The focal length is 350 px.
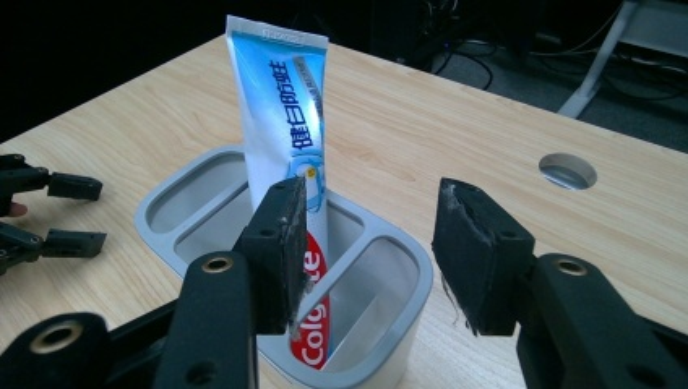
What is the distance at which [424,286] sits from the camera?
0.470ft

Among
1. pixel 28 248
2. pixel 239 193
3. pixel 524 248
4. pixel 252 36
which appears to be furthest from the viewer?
pixel 28 248

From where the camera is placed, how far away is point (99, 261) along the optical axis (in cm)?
29.8

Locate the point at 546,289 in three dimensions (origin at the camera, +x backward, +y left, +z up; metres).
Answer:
(-0.064, -0.037, -0.017)

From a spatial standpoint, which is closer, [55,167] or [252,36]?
[252,36]

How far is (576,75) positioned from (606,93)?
0.155 meters

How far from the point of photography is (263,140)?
157 millimetres

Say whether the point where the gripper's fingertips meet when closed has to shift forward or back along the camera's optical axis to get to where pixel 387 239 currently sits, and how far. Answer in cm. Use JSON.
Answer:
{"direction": "forward", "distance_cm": 5.2}

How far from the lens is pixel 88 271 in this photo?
293mm

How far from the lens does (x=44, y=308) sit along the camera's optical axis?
27.2cm

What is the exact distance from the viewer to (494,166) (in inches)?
13.41

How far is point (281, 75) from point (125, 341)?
0.411ft

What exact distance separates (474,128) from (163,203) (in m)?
0.314

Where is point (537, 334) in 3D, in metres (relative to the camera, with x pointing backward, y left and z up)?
(-0.068, -0.038, -0.027)

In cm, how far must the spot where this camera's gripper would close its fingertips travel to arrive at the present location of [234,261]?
5.3

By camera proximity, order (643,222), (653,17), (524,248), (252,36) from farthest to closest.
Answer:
(653,17), (643,222), (252,36), (524,248)

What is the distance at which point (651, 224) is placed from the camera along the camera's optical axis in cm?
28.6

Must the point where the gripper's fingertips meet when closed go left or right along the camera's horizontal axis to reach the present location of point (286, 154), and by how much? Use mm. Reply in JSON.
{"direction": "left", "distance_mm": 34}

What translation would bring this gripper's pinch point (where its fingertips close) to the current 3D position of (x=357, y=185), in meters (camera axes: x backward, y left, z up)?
(-0.224, -0.005, 0.015)

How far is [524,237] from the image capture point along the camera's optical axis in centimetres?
7.1

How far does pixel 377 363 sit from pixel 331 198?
82 mm

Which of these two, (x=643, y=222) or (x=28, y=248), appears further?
(x=643, y=222)

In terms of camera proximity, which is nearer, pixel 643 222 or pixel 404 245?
pixel 404 245

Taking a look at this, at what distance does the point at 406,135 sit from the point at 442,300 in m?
0.187

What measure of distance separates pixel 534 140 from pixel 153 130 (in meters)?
0.425

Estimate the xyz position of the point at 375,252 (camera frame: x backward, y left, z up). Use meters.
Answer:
(-0.175, -0.016, -0.029)

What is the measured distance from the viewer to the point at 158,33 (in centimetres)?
83.9
